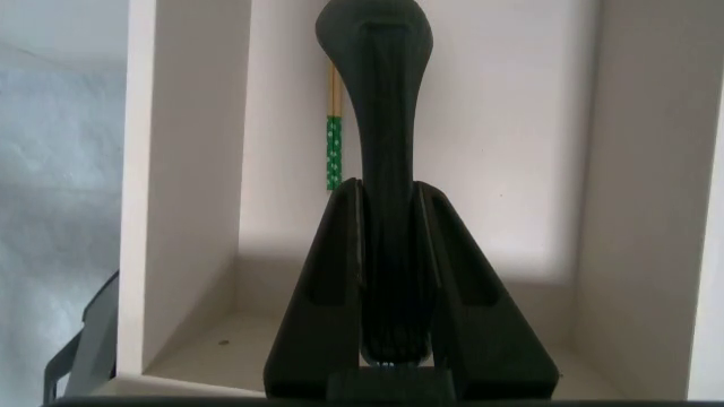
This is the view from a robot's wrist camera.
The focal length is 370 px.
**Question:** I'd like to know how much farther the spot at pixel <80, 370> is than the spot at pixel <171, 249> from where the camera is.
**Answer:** 28.2 cm behind.

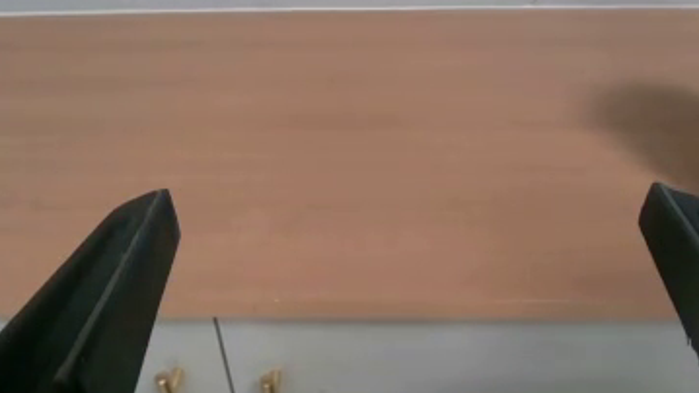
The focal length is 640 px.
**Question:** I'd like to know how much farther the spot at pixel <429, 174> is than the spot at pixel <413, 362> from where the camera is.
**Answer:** 8.1 cm behind.

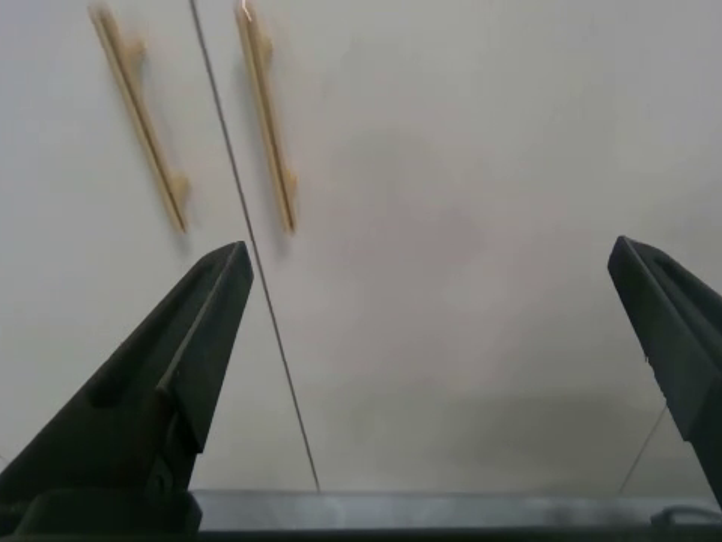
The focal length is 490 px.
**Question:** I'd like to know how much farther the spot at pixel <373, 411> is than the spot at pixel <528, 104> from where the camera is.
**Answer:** 22.3 cm behind.

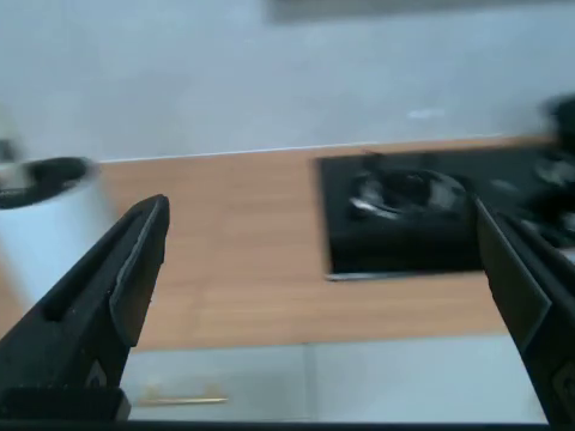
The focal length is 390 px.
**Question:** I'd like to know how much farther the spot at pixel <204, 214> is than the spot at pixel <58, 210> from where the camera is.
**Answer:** 21.0 cm behind.

